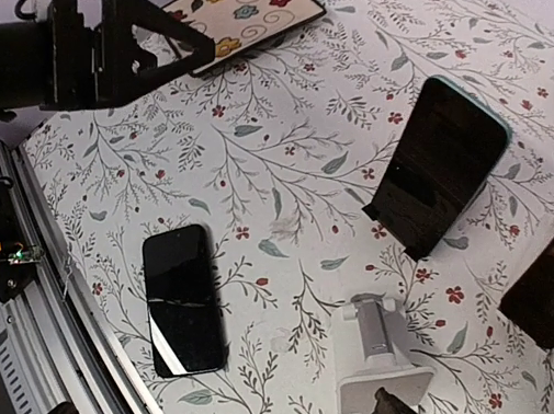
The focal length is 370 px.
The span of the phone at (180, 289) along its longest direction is 0.144m.
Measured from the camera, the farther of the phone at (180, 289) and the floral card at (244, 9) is the floral card.
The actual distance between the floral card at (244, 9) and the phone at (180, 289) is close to 0.420m.
